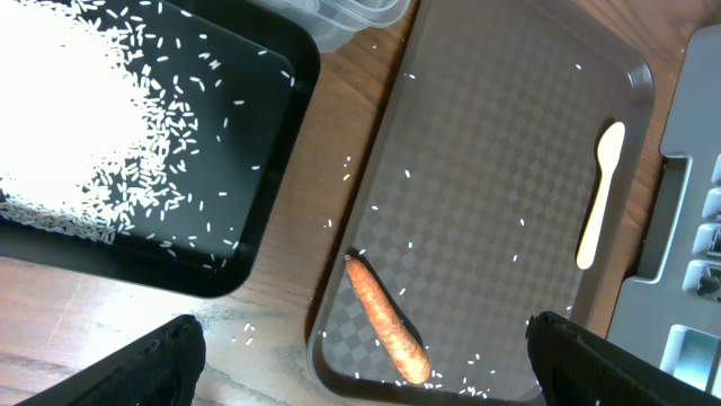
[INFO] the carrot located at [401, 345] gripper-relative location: 32 mm right; 164 mm down; 147 mm forward
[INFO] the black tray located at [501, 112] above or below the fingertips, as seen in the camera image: above
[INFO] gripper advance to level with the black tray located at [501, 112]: 279 mm
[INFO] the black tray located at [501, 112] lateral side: right
